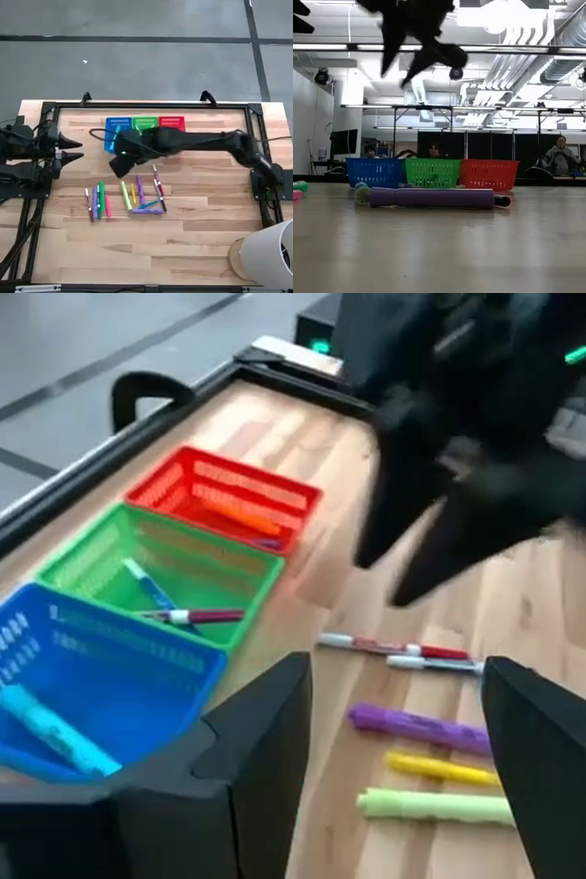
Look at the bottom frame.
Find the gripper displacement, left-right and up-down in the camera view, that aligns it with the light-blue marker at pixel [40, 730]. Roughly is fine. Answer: 217 mm left and 144 mm down.
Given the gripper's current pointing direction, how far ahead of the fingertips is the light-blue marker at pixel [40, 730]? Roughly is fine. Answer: ~188 mm.
